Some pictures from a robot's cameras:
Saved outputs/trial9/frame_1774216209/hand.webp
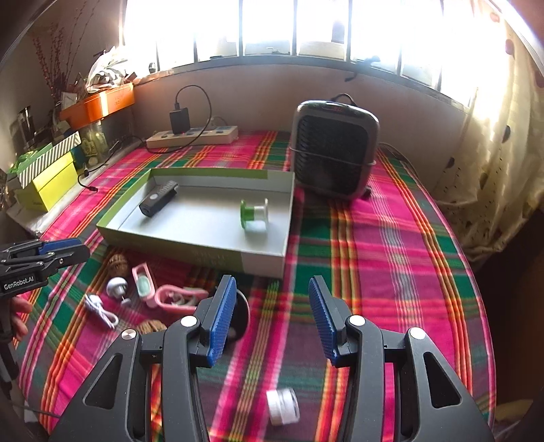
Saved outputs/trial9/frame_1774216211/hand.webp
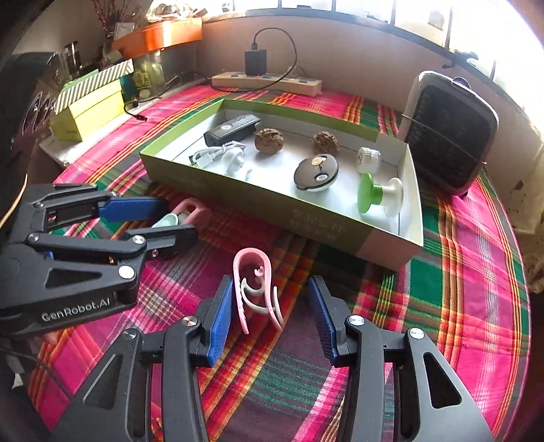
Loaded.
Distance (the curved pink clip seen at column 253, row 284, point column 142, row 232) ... 7.1 centimetres.
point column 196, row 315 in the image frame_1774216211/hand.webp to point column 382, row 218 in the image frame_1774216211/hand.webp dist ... 15.8 centimetres.
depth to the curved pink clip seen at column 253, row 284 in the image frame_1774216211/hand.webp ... 12.0 centimetres.
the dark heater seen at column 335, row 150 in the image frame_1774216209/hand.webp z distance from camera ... 24.4 centimetres.
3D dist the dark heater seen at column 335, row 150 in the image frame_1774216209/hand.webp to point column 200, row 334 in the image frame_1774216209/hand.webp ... 24.8 centimetres.
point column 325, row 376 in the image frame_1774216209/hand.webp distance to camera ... 12.9 centimetres.
